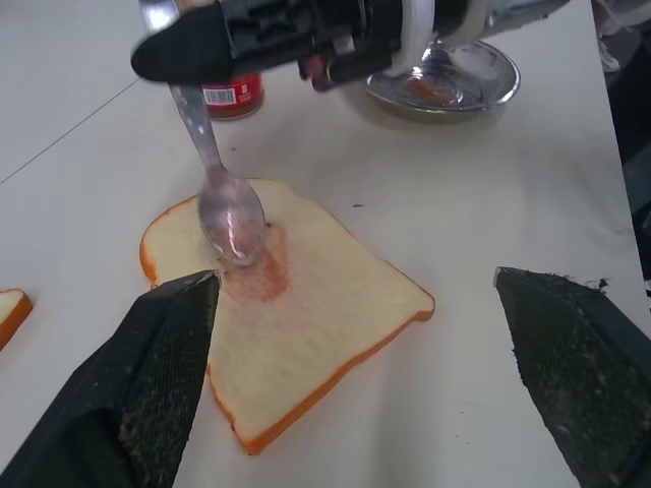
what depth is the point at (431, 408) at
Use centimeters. 17 centimeters
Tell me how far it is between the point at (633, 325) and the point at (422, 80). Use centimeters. 33 centimeters
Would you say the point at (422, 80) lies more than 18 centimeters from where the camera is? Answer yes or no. Yes
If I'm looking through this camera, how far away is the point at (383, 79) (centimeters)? 35 centimeters
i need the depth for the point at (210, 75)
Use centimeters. 16 centimeters
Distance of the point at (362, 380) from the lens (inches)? 7 inches
